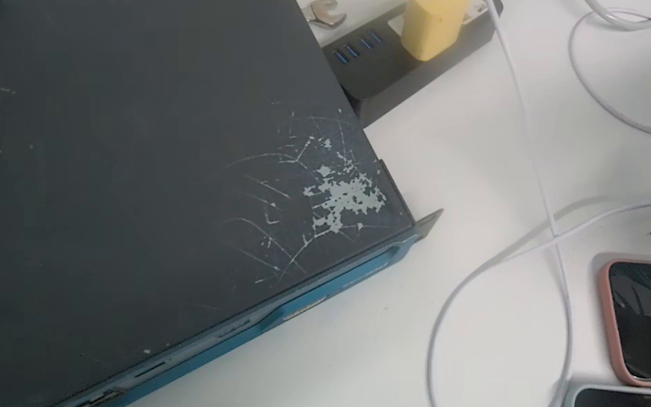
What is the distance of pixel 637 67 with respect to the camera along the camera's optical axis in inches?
14.28

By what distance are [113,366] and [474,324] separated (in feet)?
0.588

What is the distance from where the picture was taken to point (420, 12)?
0.283 m

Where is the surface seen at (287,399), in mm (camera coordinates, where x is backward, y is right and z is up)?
(-255, -16, -93)

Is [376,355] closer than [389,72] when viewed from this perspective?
Yes

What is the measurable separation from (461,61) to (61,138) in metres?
0.262

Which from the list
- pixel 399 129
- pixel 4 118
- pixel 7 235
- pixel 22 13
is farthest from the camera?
pixel 399 129

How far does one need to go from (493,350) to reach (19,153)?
0.842ft

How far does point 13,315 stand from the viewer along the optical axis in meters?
0.229

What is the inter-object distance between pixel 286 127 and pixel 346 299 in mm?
97

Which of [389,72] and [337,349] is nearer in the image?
[337,349]

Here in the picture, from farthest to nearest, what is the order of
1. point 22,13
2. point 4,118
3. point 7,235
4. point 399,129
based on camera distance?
point 399,129 > point 22,13 > point 4,118 > point 7,235

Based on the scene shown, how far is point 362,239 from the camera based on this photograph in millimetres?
244

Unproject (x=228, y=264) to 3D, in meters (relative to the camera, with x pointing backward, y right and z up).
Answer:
(-0.238, -0.042, -0.026)

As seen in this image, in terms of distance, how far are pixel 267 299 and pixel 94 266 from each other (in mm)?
74

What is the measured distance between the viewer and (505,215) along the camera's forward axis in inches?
11.78

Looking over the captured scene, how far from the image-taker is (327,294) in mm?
264

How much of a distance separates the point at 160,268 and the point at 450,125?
0.669 feet

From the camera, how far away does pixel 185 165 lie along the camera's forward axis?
0.255 metres

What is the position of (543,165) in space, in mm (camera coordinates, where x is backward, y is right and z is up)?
(-317, 162, 26)

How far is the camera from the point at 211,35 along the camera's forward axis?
0.936 ft

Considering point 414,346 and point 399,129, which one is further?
point 399,129

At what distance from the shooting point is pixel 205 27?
28.7 centimetres
